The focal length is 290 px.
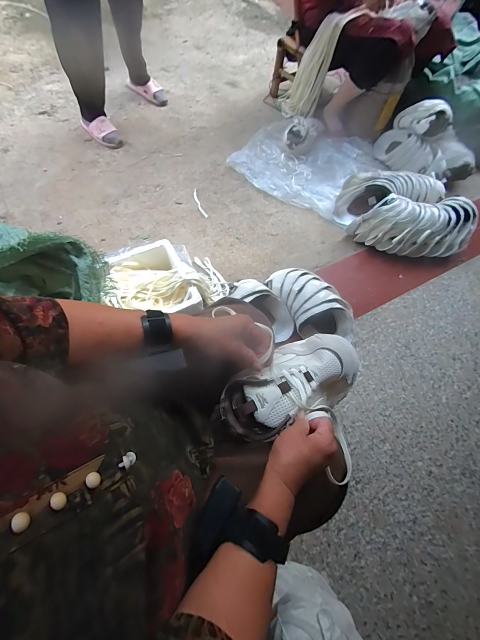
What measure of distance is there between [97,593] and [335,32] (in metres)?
1.757

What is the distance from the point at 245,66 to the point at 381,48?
2.881 ft

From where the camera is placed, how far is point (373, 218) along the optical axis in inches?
41.75

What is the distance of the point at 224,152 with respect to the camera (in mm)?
1342

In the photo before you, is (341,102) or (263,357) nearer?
(263,357)

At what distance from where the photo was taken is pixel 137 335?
36.9 cm

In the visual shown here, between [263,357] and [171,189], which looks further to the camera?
[171,189]

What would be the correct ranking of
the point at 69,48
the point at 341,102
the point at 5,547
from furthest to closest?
the point at 341,102, the point at 69,48, the point at 5,547

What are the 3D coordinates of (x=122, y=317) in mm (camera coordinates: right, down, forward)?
(-150, -3, 367)

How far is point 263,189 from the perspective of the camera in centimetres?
123.7

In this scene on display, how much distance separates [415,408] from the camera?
2.990 feet

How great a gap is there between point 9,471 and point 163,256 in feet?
2.490

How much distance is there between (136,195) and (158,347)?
1.050m

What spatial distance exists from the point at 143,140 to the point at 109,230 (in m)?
0.582

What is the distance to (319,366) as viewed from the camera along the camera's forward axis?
1.437 ft

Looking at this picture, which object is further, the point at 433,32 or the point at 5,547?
the point at 433,32

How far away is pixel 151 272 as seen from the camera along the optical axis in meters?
0.854

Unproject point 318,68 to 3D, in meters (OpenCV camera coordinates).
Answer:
(0.359, -1.149, 1.313)

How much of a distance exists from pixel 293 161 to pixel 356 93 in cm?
39.6

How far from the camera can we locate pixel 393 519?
79.2 centimetres

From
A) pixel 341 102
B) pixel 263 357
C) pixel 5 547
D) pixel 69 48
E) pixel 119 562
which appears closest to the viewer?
pixel 5 547

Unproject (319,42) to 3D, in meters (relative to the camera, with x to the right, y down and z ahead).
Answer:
(0.342, -1.188, 1.232)

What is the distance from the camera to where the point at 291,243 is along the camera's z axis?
3.712 ft
